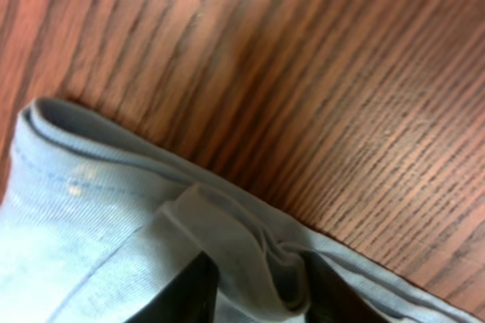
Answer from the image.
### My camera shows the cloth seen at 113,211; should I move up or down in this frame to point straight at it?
up

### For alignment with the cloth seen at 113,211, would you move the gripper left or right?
left

